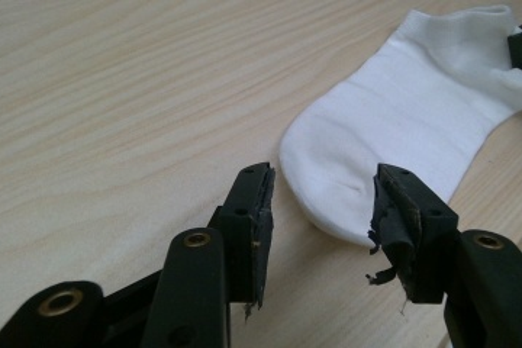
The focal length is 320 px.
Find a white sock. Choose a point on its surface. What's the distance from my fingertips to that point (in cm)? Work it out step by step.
Where the fingertips would meet: pixel (324, 195), depth ~ 11.4 cm
White sock: pixel (409, 116), depth ~ 17.0 cm
Ahead = object depth - fingertip depth = 17.0 - 11.4 = 5.6 cm
Right of the fingertips ~ 5.1 cm
Down from the fingertips ~ -3.9 cm
Distance = sqrt(ahead**2 + right**2 + down**2) = sqrt(5.6**2 + 5.1**2 + (-3.9)**2) = 8.5 cm
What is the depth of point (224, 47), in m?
0.182
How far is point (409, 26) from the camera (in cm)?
19.7
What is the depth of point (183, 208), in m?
0.133
